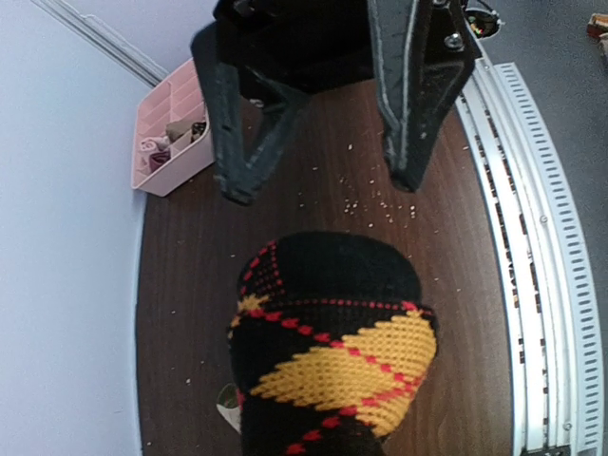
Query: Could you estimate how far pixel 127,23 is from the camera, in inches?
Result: 24.4
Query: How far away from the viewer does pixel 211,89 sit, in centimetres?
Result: 11.8
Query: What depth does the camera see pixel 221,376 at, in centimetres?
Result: 49.8
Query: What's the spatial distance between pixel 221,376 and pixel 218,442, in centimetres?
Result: 12.5
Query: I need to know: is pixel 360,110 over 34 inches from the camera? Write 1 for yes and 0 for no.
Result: 0
